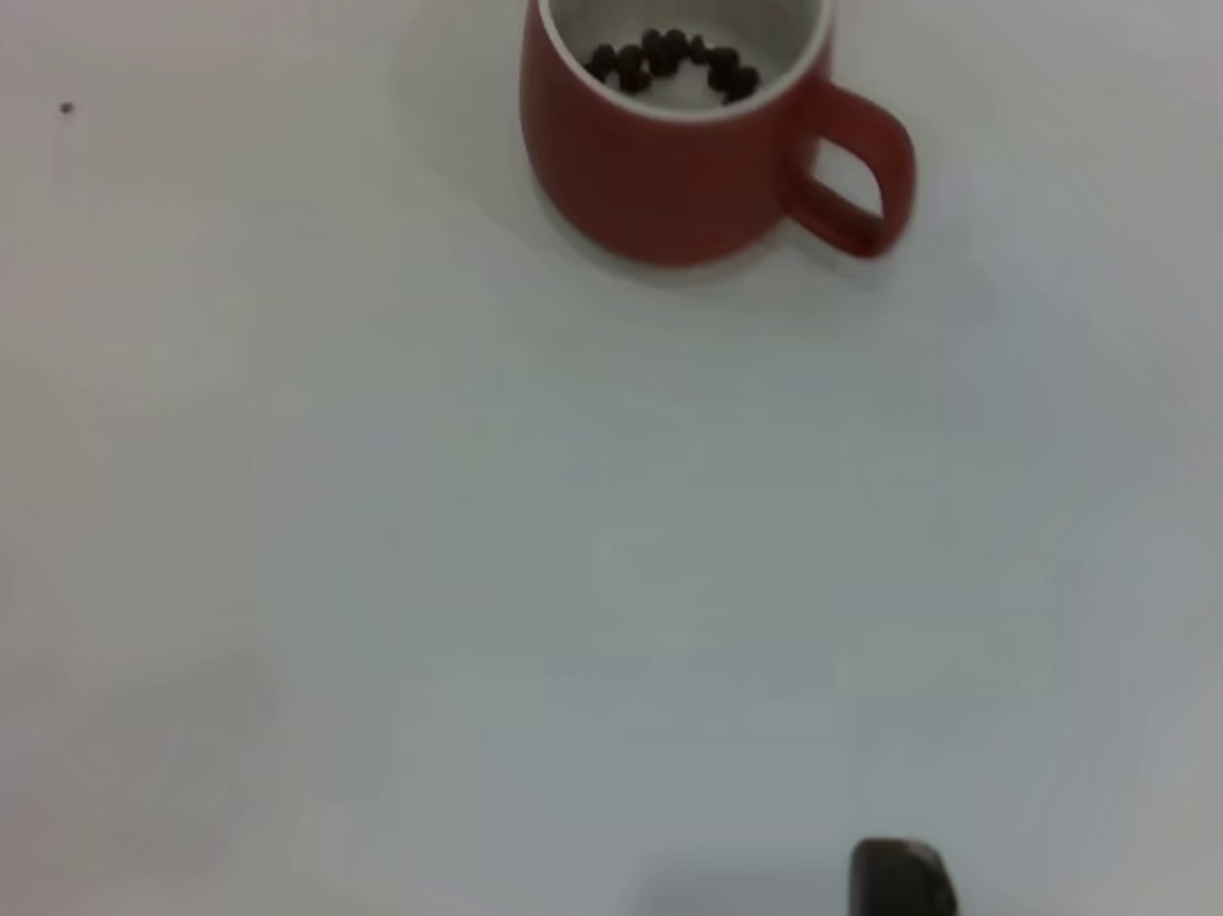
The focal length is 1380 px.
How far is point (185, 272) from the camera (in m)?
0.438
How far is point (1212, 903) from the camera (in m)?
0.419
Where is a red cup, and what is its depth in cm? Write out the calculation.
Position in the image: (672, 176)
Endpoints: (524, 133), (907, 133)
Apparent size = 907 - 524 = 383 px
Physical size ~ 11.4 cm
Distance from the camera = focal length * physical size / apparent size = 1380 * 11.4 / 383 = 41.1 cm
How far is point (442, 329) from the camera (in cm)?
44.1
